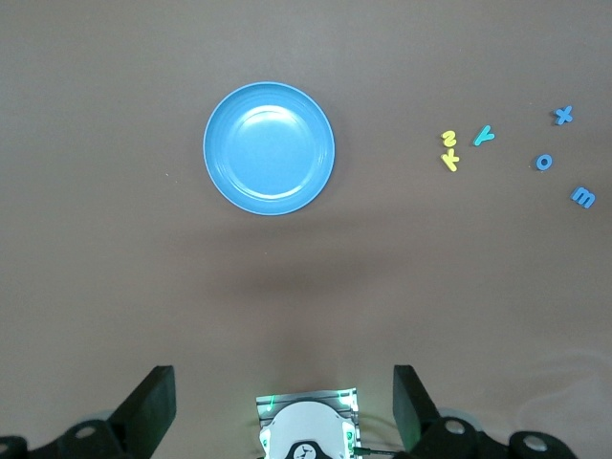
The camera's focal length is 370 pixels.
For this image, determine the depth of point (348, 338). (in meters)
0.68 meters
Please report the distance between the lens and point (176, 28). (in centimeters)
53 centimeters
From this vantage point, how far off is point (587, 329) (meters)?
0.69 meters
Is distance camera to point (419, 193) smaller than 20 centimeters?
no
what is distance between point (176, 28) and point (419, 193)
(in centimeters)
45 centimeters
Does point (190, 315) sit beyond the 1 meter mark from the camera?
no
